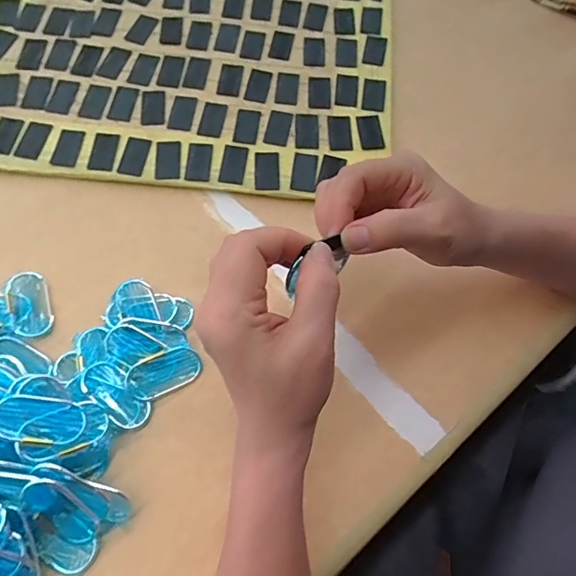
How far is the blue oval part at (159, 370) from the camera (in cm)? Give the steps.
Opposite edges: (131, 388), (199, 356)
Physical size: about 5.9 cm
Size in pixels = sqrt((199 - 131)^2 + (388 - 356)^2) = 75 px
Focal length: about 470 px
Depth = focal length * physical size / size in pixels = 470 * 5.9 / 75 = 37.0 cm
